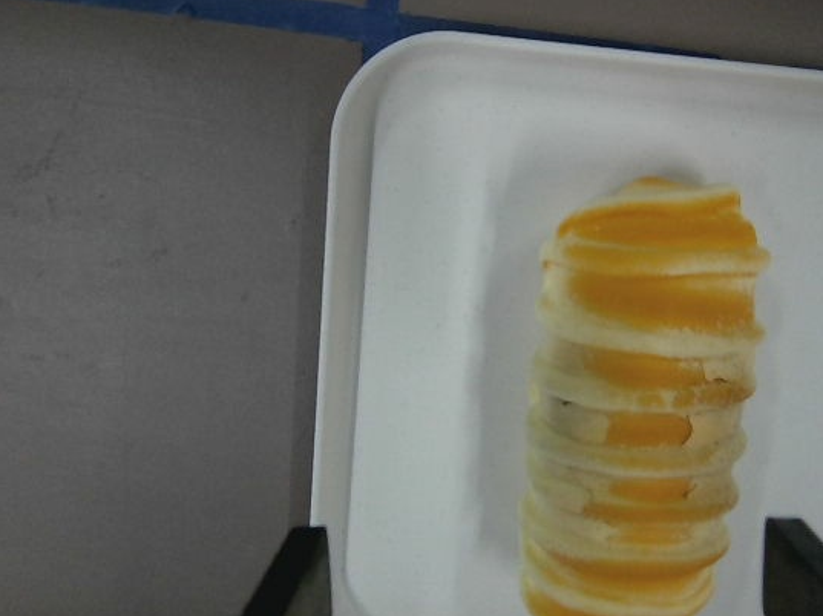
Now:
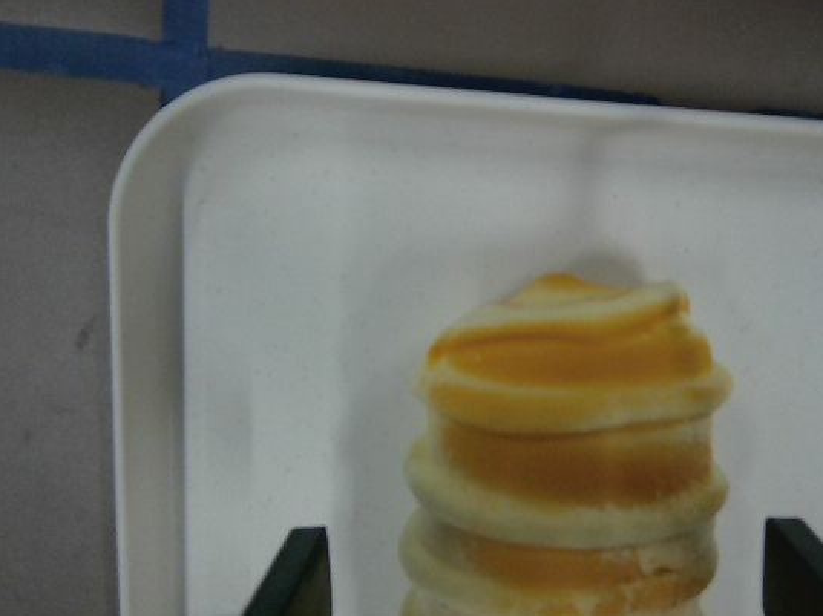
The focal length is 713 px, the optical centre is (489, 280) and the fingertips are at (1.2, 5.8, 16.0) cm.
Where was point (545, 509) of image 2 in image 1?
[643, 329]
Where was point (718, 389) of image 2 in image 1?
[760, 257]
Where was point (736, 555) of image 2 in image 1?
[767, 395]
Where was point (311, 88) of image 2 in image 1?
[478, 42]
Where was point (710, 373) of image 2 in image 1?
[755, 246]
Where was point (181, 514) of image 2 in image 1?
[357, 359]
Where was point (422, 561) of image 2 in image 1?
[550, 374]
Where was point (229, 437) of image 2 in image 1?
[396, 301]
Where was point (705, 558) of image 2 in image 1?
[748, 378]
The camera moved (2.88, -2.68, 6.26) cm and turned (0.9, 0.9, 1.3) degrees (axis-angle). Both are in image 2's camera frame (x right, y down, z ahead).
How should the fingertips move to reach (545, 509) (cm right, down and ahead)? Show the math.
Same point in image 1: (643, 329)
Lens distortion: small
Corrected for the turn = (643, 329) rotated by (-0.9, -0.9, -1.3) degrees = (633, 337)
Disparity in y = 337 − 509 = -172 px
Pixels from centre = 337 − 280 = 57 px
Depth = (focal length × move down − pixels from centre × move ahead) / disparity = (713 × (-2.68) − 57 × 6.26) / (-172) = (-1910.84 − 356.82) / (-172) = -2267.66 / (-172) = 13.2 cm
Right of the camera = (x − centre x) × depth / focal length = (545 − 489) × 13.2 / 713 = 1.0 cm
Down from the camera = (y − centre y) × depth / focal length = (509 − 280) × 13.2 / 713 = 4.2 cm
Offset = (right, down, depth) − fingertips = (1.0, 4.2, 13.2) − (1.2, 5.8, 16.0) = (-0.2, -1.6, -2.8) cm
Is that point where the fingertips would close? no
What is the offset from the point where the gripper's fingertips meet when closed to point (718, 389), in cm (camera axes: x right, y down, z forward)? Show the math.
Same point in image 1: (760, 257)
Lens distortion: small
Corrected for the turn = (760, 257) rotated by (-0.9, -0.9, -1.3) degrees = (747, 262)
Disparity in y = 262 − 389 = -127 px
Pixels from centre = 262 − 280 = -18 px
Depth = (focal length × move down − pixels from centre × move ahead) / disparity = (713 × (-2.68) − (-18) × 6.26) / (-127) = (-1910.84 − (-112.68)) / (-127) = -1798.16 / (-127) = 14.2 cm
Right of the camera = (x − centre x) × depth / focal length = (718 − 489) × 14.2 / 713 = 4.6 cm
Down from the camera = (y − centre y) × depth / focal length = (389 − 280) × 14.2 / 713 = 2.2 cm
Offset = (right, down, depth) − fingertips = (4.6, 2.2, 14.2) − (1.2, 5.8, 16.0) = (3.4, -3.6, -1.8) cm
Is that point where the fingertips would close? no
